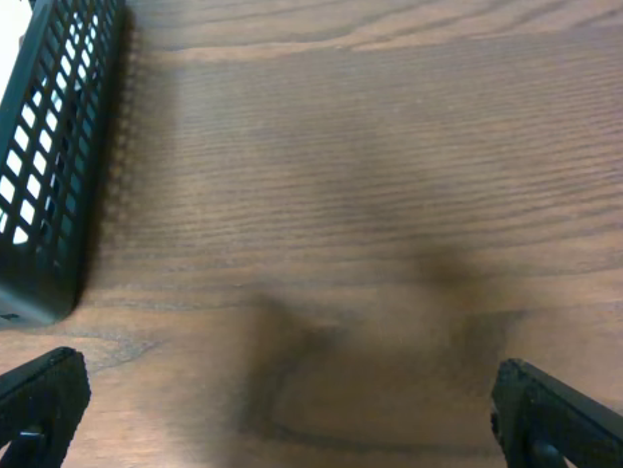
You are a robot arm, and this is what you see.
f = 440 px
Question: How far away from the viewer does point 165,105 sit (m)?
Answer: Roughly 0.261 metres.

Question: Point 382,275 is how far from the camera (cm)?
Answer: Roughly 20.3 centimetres.

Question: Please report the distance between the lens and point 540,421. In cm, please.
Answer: Roughly 8.2 centimetres.

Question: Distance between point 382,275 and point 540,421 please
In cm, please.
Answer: Roughly 12.2 centimetres.

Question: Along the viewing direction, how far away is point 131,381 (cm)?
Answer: Roughly 18.0 centimetres.

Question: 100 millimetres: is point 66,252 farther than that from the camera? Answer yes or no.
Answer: Yes.

